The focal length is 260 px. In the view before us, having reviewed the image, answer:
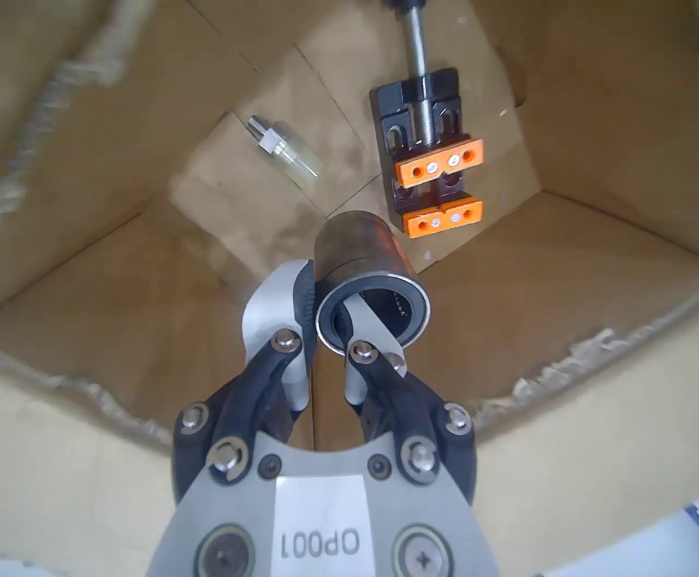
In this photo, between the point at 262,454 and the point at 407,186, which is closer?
the point at 262,454

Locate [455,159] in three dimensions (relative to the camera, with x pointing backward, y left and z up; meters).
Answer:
(-0.172, -0.083, 0.083)

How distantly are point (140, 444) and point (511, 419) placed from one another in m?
0.20

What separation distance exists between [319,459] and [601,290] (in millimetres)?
200

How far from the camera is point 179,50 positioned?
7.9 cm

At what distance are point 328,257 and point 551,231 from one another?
19.5 centimetres

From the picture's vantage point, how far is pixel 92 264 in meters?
0.15

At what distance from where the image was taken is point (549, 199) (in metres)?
0.23

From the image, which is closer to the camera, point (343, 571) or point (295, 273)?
point (343, 571)

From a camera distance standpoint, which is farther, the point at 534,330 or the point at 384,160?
the point at 384,160

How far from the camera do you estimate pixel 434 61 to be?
0.588 ft

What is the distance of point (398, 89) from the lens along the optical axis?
17.5 centimetres

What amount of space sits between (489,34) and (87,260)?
1.009ft

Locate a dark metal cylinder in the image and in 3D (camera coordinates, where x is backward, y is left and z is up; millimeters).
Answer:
[359,257], at (-126, -13, 13)

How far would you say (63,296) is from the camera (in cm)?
12.9

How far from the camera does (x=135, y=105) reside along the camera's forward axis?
8.4 centimetres

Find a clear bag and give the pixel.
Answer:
(280, 152)

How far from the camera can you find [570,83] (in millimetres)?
142

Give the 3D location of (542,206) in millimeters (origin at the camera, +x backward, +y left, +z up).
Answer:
(-226, -189, 69)
